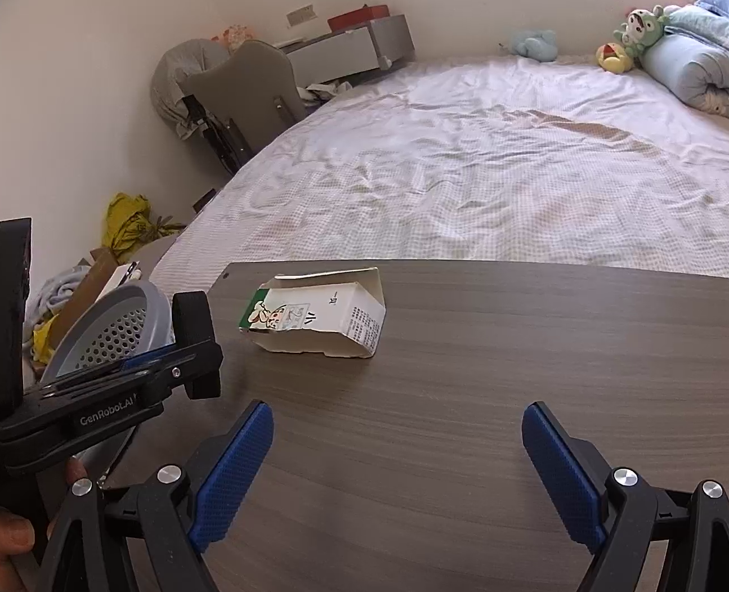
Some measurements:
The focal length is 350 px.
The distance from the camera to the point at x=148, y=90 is 47.3 inches.
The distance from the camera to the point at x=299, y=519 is 5.7 inches.
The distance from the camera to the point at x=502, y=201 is 16.4 inches.
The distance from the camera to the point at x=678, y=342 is 5.1 inches.
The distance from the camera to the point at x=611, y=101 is 23.6 inches.
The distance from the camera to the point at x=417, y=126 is 27.7 inches.
